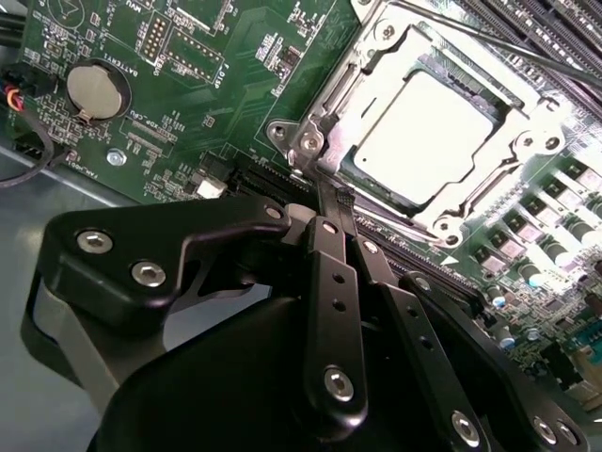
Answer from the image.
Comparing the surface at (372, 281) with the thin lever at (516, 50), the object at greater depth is the thin lever at (516, 50).
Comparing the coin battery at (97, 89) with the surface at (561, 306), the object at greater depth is the surface at (561, 306).
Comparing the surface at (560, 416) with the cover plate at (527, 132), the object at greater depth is the cover plate at (527, 132).
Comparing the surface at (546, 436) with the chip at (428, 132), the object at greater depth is the chip at (428, 132).
